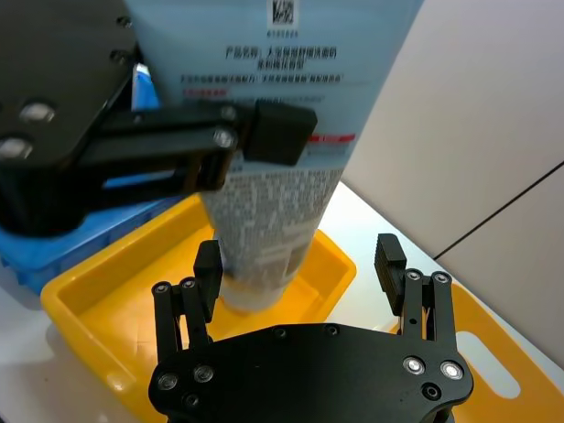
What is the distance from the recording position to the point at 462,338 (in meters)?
0.47

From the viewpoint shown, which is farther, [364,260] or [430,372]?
[364,260]

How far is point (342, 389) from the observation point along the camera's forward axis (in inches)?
3.22

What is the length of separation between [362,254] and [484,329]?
0.602 ft

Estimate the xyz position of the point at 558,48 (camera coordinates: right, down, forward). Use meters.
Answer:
(0.278, -0.164, 0.357)

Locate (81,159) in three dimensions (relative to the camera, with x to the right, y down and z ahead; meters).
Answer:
(-0.039, -0.010, 0.070)

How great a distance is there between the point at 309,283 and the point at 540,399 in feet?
0.84

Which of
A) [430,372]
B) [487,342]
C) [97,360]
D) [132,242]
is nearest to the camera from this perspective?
[430,372]

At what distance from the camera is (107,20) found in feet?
0.28

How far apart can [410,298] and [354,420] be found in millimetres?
68

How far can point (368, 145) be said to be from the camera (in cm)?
55.0

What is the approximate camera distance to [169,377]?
0.09 meters

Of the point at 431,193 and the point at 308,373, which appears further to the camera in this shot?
the point at 431,193

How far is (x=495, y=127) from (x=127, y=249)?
0.42 meters

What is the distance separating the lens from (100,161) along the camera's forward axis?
0.07m

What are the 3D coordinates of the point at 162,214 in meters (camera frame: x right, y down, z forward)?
(-0.109, 0.003, 0.329)

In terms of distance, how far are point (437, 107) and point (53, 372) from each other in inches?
19.47

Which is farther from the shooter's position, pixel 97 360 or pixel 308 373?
pixel 97 360

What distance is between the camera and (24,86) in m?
0.07

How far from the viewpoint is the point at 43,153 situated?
0.06 m

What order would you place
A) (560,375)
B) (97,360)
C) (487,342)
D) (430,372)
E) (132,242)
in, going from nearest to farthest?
(430,372)
(97,360)
(132,242)
(487,342)
(560,375)

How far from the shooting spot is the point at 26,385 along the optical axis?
276 millimetres

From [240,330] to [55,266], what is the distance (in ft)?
0.59
